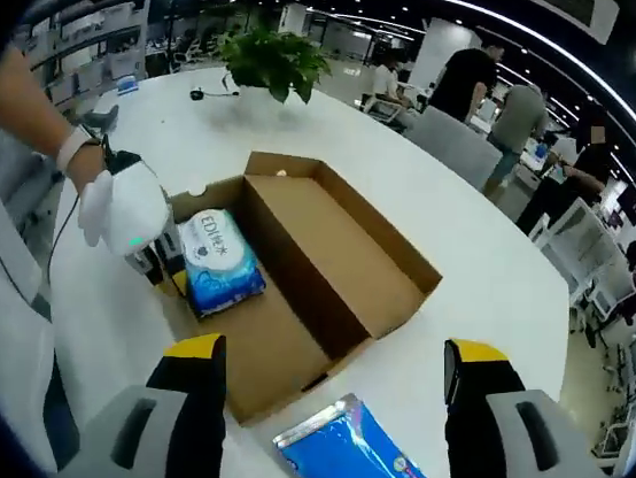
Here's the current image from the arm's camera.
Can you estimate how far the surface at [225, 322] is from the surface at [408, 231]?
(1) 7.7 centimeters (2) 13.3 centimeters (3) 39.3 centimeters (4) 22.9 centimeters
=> 3
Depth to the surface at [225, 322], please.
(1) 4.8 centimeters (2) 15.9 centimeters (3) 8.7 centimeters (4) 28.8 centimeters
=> 4
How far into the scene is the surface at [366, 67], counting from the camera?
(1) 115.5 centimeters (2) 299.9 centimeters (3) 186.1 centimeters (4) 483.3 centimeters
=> 4
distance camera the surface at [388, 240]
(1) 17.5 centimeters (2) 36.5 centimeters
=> 2
